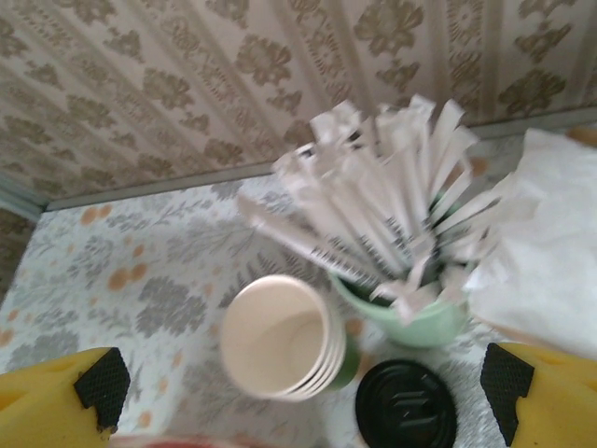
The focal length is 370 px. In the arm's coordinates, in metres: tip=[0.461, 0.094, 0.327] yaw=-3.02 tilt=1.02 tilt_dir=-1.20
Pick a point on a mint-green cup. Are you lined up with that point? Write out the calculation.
Mint-green cup: pixel (440, 322)
Going straight down, the gripper lands at: (423, 412)
Error right in the picture ≈ 0.031 m
Error up in the picture ≈ 0.057 m
Picture right, in the arm's axes = (cos(yaw), sin(yaw)) = (cos(-3.02), sin(-3.02)) = (-0.993, -0.121)
Picture up, in the arm's axes = (-sin(yaw), cos(yaw)) = (0.121, -0.993)
Move = error right × picture right + error up × picture up = 0.031 × (-0.993, -0.121) + 0.057 × (0.121, -0.993) = (-0.024, -0.060) m
New position = tip + move = (0.461, 0.094) + (-0.024, -0.060) = (0.437, 0.034) m
Length of the move = √((-0.024)² + (-0.060)²) = 0.065 m
Lined up (within 0.02 m)? 0.065 ≥ 0.02, so no
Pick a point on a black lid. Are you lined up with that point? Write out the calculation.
Black lid: pixel (405, 408)
Going straight down, the gripper lands at: (423, 412)
Error right in the picture ≈ -0.016 m
Error up in the picture ≈ 0.004 m
Picture right, in the arm's axes = (cos(yaw), sin(yaw)) = (cos(-3.02), sin(-3.02)) = (-0.993, -0.121)
Picture up, in the arm's axes = (-sin(yaw), cos(yaw)) = (0.121, -0.993)
Move = error right × picture right + error up × picture up = -0.016 × (-0.993, -0.121) + 0.004 × (0.121, -0.993) = (0.016, -0.002) m
New position = tip + move = (0.461, 0.094) + (0.016, -0.002) = (0.477, 0.092) m
Length of the move = √(0.016² + (-0.002)²) = 0.016 m
Lined up (within 0.02 m)? 0.016 < 0.02, so yes
